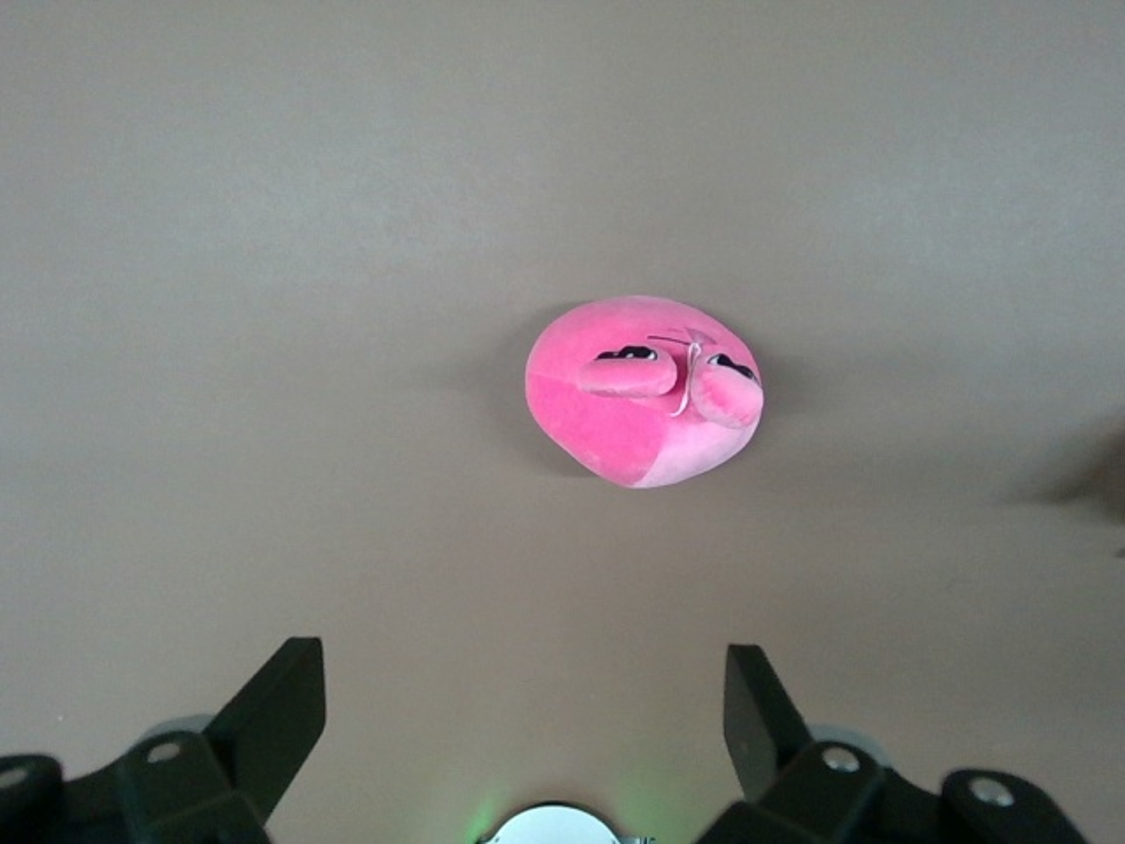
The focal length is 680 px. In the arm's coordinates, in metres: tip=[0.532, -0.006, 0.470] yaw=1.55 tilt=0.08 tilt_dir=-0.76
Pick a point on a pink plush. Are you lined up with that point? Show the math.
Pink plush: pixel (642, 385)
Where the gripper would land: (578, 443)
Offset right in the picture ~ 0.044 m
Offset up in the picture ~ 0.050 m
Picture right, in the arm's axes = (cos(yaw), sin(yaw)) = (cos(1.55), sin(1.55)) = (0.021, 1.000)
Picture up, in the arm's axes = (-sin(yaw), cos(yaw)) = (-1.000, 0.021)
Move = offset right * picture right + offset up * picture up = 0.044 * (0.021, 1.000) + 0.050 * (-1.000, 0.021) = (-0.049, 0.045) m
Target = tip + move = (0.532, -0.006) + (-0.049, 0.045) = (0.483, 0.039) m
Distance to move = sqrt((-0.049)**2 + 0.045**2) = 0.067 m
Lined up (within 0.02 m)? 0.067 >= 0.02, so no
